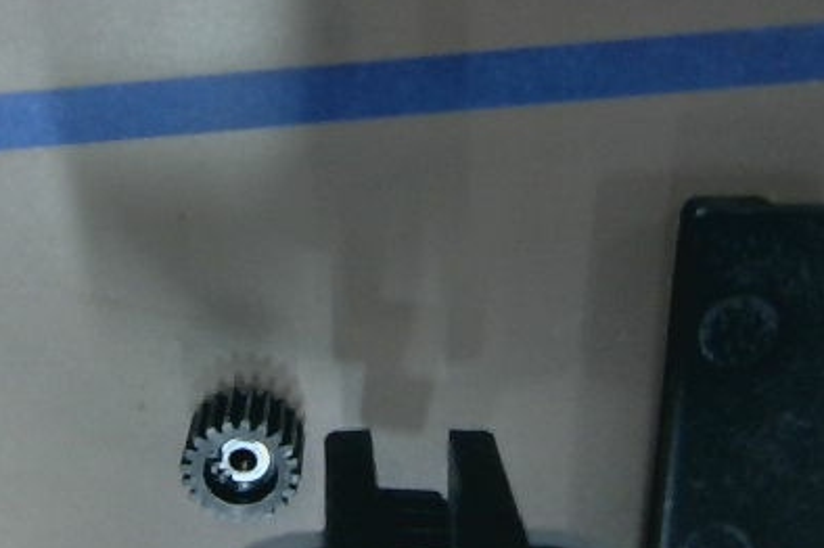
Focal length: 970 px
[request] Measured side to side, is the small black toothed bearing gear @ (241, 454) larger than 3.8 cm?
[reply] No.
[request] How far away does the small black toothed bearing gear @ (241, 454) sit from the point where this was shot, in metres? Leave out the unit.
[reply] 0.177
